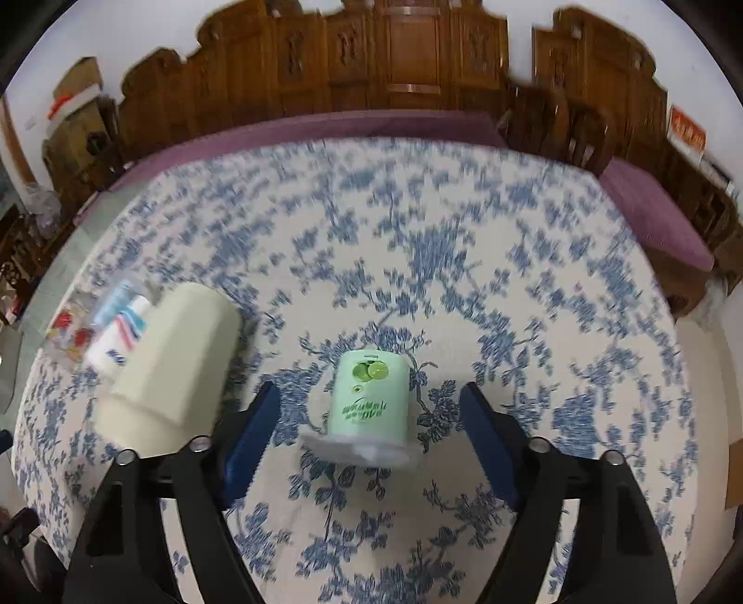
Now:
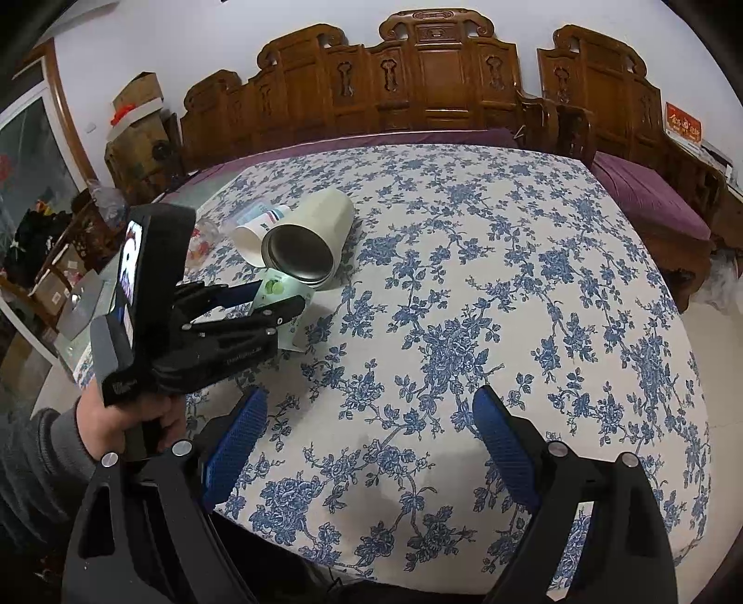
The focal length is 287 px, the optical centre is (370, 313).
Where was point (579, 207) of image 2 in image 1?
[608, 277]
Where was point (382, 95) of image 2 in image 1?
[336, 71]
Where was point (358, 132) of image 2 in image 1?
[306, 112]
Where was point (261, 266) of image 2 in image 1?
hidden
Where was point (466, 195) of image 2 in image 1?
[440, 257]
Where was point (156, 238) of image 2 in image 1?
moved
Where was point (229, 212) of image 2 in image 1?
[118, 260]
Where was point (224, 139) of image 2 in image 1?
[160, 126]
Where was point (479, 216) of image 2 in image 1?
[461, 316]
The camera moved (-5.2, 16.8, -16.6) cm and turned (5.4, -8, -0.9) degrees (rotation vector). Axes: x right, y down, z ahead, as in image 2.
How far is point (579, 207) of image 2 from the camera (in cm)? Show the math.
Same point in image 1: (608, 277)
Lens distortion: too large to triangulate
Estimated depth ≈ 37.1 cm
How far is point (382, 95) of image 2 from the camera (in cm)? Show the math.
Same point in image 1: (336, 71)
Lens distortion: too large to triangulate
Estimated depth ≈ 106.6 cm
